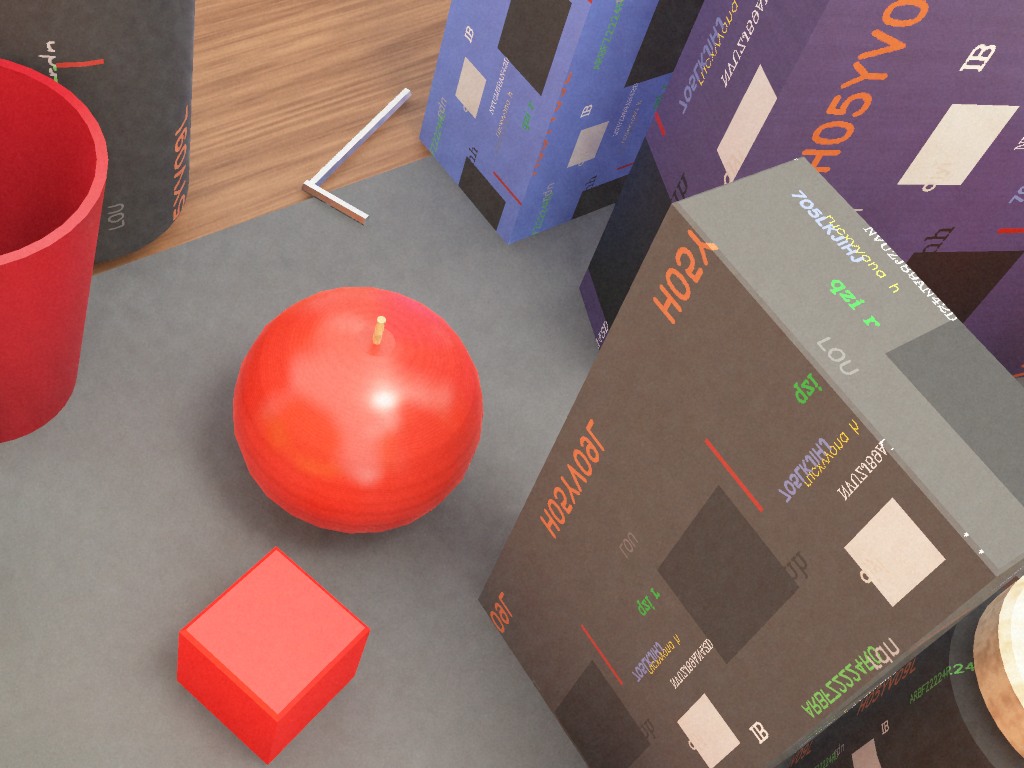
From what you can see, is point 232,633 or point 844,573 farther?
point 232,633

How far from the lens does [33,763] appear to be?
33.1cm

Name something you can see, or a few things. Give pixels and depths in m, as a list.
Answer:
- cube (270, 653): 0.327 m

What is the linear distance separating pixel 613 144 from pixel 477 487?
0.500 ft

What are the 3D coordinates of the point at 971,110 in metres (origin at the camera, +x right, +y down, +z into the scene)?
(0.137, -0.082, 0.360)

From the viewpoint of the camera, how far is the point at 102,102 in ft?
1.217

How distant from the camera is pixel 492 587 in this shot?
379mm

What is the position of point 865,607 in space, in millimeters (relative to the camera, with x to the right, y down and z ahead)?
(70, 45, 240)

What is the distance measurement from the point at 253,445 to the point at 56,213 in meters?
0.098

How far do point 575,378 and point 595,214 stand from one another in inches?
3.52

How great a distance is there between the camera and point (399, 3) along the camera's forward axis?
563 mm

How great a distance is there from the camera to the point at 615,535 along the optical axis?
0.308 meters

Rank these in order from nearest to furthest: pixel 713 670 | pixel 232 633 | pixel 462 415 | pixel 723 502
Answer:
1. pixel 723 502
2. pixel 713 670
3. pixel 232 633
4. pixel 462 415

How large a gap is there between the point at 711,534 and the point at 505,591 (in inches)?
4.46

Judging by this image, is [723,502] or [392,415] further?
[392,415]

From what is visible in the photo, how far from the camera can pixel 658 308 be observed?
26.1 cm

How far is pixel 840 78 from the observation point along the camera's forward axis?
336 mm

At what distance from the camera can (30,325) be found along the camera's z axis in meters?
0.336
